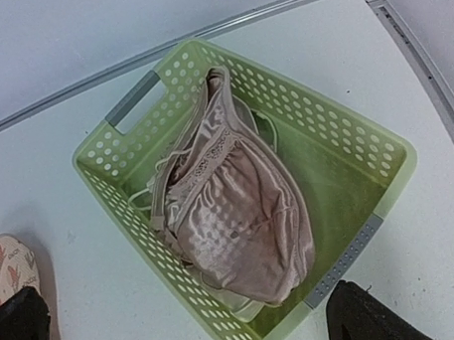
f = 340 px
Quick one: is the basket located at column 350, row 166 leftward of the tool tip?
No
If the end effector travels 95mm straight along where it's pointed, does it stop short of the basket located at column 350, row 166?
Yes
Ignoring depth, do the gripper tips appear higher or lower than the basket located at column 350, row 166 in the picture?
Lower
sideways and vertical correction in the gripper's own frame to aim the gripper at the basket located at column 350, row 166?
164mm to the right, 80mm down
